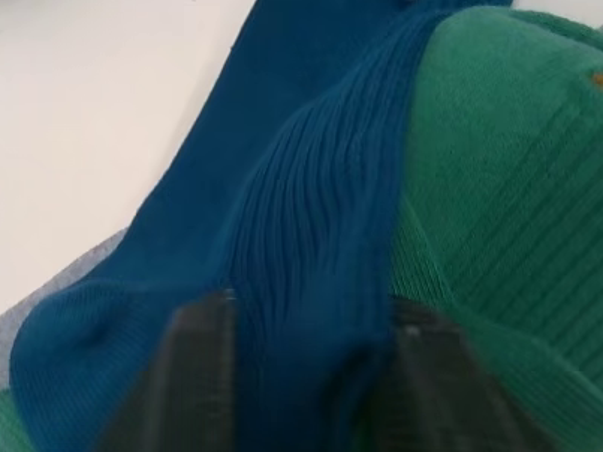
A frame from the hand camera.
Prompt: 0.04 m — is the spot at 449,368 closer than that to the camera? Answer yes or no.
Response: no

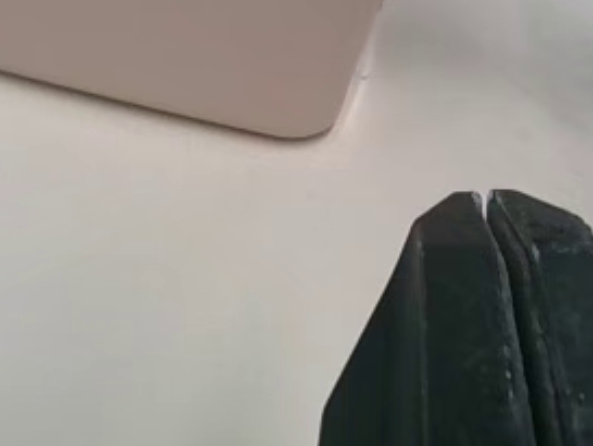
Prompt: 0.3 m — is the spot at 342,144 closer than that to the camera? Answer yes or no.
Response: no

